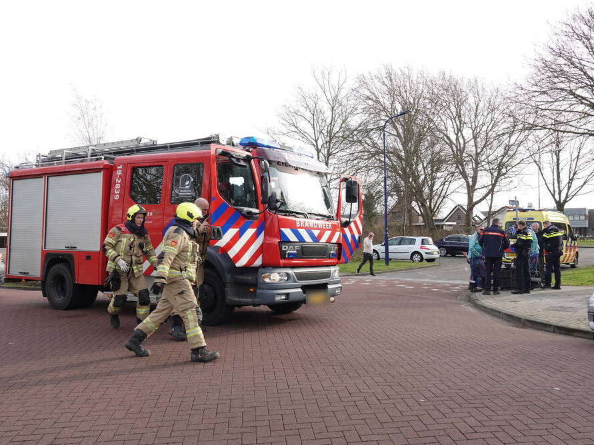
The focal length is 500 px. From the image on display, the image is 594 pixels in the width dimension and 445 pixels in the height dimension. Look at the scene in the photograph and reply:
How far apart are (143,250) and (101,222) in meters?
1.81

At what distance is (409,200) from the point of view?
43045 mm

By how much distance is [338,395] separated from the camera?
466cm

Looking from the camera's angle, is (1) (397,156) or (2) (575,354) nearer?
(2) (575,354)

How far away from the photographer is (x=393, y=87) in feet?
126

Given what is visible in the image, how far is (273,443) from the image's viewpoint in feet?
11.8

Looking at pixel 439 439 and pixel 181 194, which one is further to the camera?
pixel 181 194

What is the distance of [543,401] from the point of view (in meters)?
4.50

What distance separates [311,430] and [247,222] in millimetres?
4352

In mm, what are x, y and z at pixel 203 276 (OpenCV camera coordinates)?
(-1483, 863, 8049)

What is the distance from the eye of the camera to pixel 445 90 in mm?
39051

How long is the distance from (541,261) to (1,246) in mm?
64591

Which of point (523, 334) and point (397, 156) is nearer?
point (523, 334)

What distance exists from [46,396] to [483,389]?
4125 millimetres

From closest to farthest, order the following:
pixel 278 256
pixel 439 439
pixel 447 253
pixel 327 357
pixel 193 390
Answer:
pixel 439 439 < pixel 193 390 < pixel 327 357 < pixel 278 256 < pixel 447 253

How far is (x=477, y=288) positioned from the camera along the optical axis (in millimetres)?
14121

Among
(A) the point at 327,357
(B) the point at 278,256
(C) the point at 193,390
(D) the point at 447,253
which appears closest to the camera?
(C) the point at 193,390

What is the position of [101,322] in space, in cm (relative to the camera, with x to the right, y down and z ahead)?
(-338, 173, 877)

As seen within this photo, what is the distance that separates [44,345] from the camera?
274 inches

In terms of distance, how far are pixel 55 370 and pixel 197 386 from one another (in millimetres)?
1818

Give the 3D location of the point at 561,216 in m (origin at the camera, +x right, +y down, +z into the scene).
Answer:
(12.53, -0.27, 23.71)

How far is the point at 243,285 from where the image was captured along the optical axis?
7.81m

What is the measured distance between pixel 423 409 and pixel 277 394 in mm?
1340
